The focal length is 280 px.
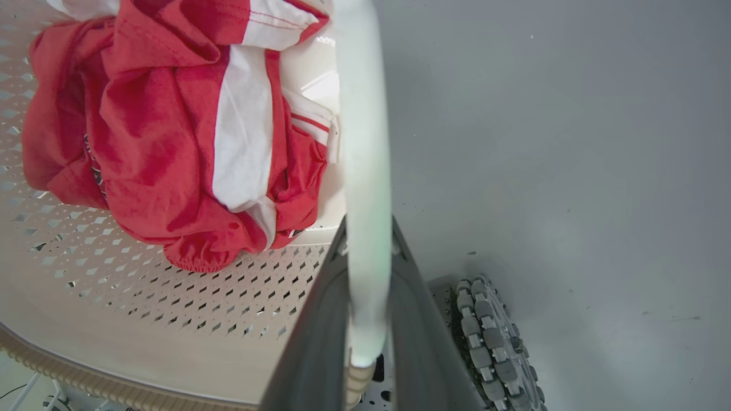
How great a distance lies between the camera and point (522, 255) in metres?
0.168

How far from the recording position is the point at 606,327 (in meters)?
0.168

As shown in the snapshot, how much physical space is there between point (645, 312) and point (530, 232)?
0.086 m

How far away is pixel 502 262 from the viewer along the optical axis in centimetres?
17.2

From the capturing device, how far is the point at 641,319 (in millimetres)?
161

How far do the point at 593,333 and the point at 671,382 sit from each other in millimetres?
65

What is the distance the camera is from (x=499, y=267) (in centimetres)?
17.4

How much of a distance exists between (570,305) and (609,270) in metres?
0.031

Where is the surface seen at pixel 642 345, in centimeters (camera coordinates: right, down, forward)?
(17.4, 8.9, 16.6)

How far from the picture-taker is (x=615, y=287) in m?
0.159

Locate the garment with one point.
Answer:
(160,143)

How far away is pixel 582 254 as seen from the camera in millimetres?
158

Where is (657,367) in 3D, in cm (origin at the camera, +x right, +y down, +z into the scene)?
(18.8, 10.5, 16.7)

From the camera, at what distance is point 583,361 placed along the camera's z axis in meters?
0.179
